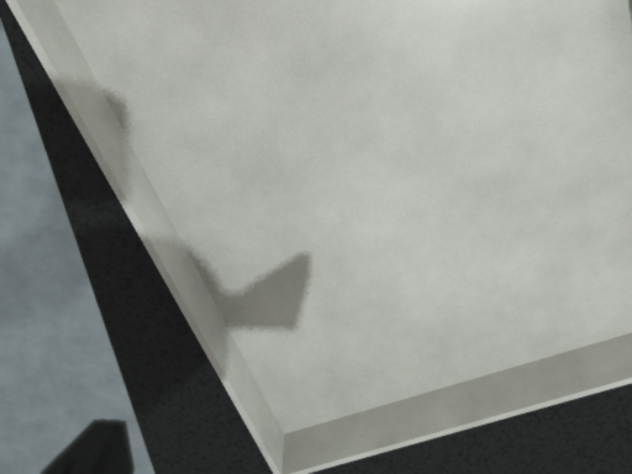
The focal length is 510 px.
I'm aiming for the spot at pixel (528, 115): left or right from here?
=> right
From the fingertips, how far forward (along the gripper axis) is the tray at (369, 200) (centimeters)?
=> 18.3cm
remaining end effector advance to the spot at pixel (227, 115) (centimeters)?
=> 18.2cm
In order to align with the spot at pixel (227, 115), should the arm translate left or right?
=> left
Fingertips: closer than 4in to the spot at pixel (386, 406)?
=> no
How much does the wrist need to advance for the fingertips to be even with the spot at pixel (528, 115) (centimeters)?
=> 18.3cm
